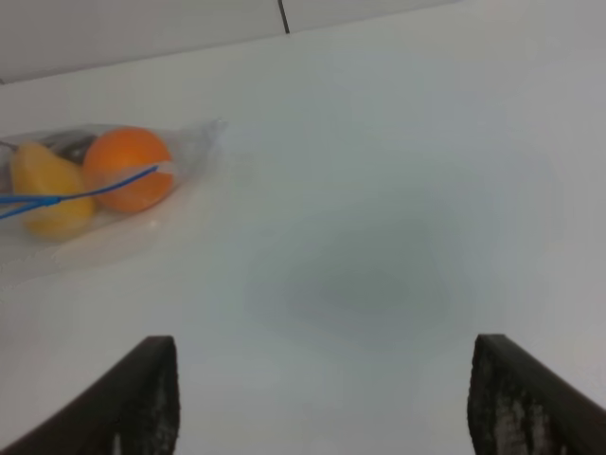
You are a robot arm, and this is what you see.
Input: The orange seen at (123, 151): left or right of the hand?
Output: Left.
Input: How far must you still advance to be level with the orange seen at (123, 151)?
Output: 15.2 inches.
